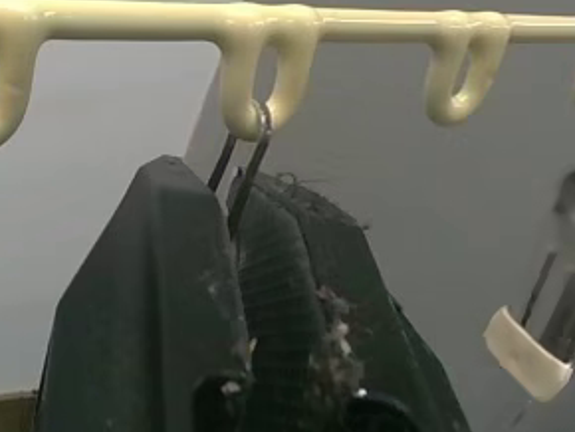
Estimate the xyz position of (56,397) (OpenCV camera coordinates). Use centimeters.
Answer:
(-1.9, 1.5, 6.6)

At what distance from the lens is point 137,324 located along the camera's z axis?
0.225 ft

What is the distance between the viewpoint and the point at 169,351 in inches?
2.56

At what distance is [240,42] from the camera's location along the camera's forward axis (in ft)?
0.336

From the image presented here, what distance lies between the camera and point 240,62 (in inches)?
4.08

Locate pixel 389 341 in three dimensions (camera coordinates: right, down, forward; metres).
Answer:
(0.009, 0.011, 0.073)

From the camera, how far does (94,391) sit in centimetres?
6.4

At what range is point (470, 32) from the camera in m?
0.131

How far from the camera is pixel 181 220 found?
3.09 inches

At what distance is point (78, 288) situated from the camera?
0.251ft

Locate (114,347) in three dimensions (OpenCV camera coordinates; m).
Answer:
(-0.015, 0.011, 0.066)

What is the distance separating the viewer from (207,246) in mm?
76
